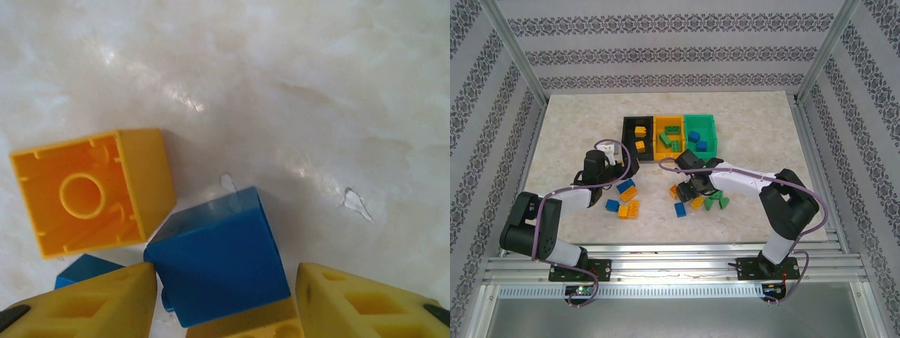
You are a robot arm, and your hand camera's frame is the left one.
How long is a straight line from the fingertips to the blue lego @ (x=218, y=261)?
1.0 centimeters in a straight line.

